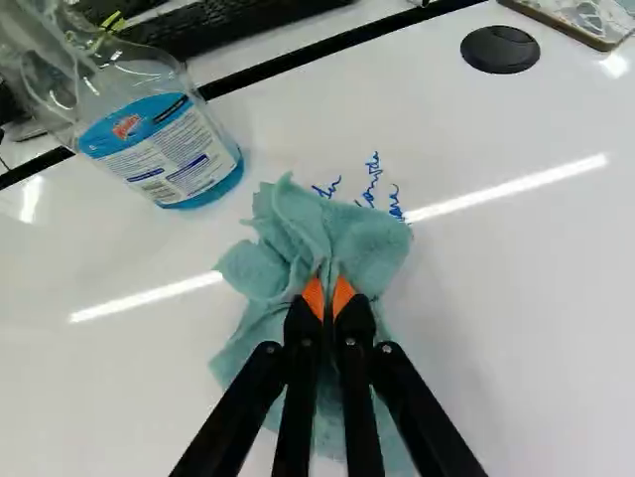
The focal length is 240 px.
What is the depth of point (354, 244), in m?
0.16
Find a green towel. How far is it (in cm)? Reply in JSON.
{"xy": [276, 239], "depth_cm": 17.4}
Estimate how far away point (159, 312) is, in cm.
23.8
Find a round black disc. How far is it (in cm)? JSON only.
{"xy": [501, 48], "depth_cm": 27.9}
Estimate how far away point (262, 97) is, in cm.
31.9
